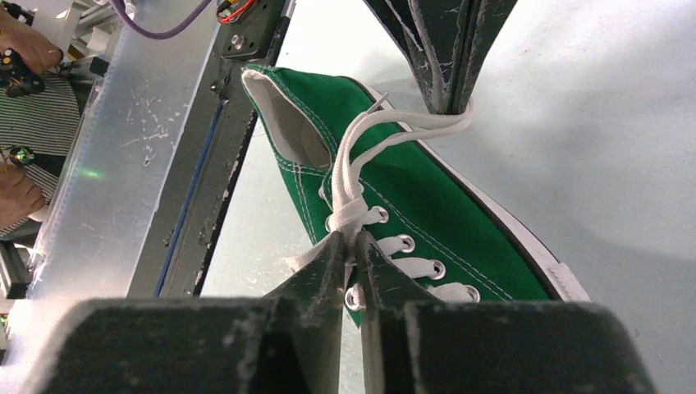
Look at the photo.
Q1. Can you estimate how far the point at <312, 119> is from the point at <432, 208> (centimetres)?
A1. They're about 8.4 cm apart.

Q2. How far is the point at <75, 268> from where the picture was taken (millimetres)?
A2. Maybe 508 mm.

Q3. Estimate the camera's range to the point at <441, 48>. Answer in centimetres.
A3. Looks like 11.3 cm.

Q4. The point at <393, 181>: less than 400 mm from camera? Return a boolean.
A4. True

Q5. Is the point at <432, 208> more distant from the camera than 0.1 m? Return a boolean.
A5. True

